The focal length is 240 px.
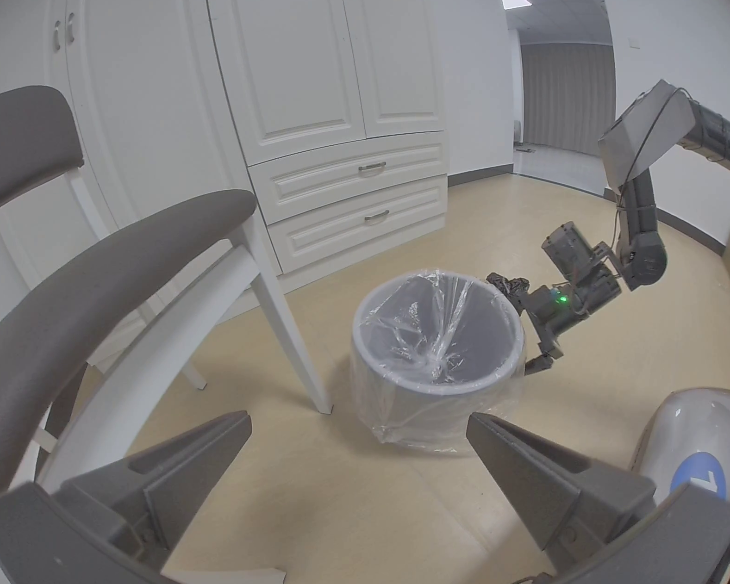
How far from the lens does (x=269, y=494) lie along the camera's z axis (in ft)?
1.08

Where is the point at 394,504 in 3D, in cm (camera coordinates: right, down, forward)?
(5.2, 34.5, 30.9)

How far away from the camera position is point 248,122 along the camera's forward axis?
1.726ft

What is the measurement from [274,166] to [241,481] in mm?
773

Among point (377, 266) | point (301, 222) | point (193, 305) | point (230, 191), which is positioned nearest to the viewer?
point (193, 305)

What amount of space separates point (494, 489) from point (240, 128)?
0.97 metres

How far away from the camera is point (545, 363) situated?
289mm

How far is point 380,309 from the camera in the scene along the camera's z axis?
37.2 centimetres

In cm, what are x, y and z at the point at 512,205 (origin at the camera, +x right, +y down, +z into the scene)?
(92.2, -54.4, 132.6)

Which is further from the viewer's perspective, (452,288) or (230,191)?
(452,288)

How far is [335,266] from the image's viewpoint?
3.008 ft

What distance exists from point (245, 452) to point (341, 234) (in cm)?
72.0

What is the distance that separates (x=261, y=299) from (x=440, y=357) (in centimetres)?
26.6

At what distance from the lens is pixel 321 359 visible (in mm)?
587

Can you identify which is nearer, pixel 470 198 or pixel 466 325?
pixel 466 325

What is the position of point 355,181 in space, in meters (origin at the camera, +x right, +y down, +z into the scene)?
(-0.029, -0.373, 0.771)

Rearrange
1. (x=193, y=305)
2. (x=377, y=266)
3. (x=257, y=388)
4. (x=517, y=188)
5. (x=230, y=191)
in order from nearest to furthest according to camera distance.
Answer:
(x=193, y=305) < (x=230, y=191) < (x=257, y=388) < (x=377, y=266) < (x=517, y=188)

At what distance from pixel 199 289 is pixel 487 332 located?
0.36 metres

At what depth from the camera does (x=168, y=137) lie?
1.414 feet

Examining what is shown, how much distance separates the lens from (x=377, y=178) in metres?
0.81

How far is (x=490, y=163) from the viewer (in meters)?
1.90

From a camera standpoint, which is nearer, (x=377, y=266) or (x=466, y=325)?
(x=466, y=325)

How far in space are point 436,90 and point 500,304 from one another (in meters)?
0.92
